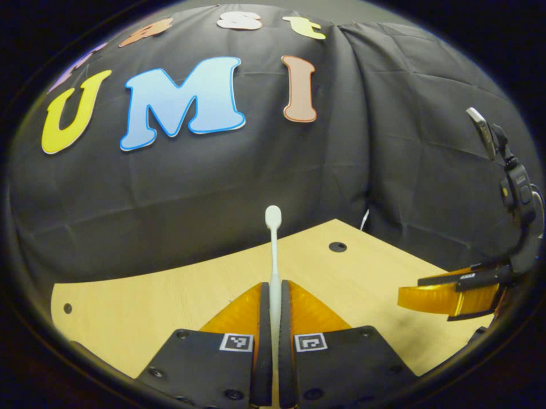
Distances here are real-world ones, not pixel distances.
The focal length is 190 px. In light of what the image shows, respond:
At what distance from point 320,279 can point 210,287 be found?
0.813 feet

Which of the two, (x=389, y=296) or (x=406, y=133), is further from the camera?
(x=406, y=133)

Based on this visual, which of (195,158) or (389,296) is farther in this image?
(195,158)

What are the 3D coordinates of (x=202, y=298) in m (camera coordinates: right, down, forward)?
(-0.154, 0.230, 0.324)

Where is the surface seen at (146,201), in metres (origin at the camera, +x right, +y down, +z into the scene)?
(-0.370, -0.011, 0.440)

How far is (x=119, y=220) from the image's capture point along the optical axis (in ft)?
1.295

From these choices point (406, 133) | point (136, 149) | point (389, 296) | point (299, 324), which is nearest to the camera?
point (299, 324)

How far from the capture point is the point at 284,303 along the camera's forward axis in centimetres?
9.7

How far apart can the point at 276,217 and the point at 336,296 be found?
0.847 ft

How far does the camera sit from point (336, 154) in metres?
0.575

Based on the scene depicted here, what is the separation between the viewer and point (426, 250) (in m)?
0.515

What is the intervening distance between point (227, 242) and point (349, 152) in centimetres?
54.8

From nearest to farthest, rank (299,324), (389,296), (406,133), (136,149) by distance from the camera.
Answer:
(299,324) < (389,296) < (136,149) < (406,133)

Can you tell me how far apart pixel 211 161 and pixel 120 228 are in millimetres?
365

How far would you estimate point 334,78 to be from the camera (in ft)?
1.590

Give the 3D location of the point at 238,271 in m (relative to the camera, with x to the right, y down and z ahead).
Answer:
(-0.086, 0.187, 0.417)

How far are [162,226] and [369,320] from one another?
1.930 feet

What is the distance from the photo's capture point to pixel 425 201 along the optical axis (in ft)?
1.968

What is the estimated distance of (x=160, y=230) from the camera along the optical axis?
474mm

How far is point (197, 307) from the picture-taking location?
29.9 centimetres

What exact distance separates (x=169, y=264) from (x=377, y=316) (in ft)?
1.957

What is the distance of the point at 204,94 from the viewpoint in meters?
0.400

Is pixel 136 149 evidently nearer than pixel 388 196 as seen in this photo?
Yes
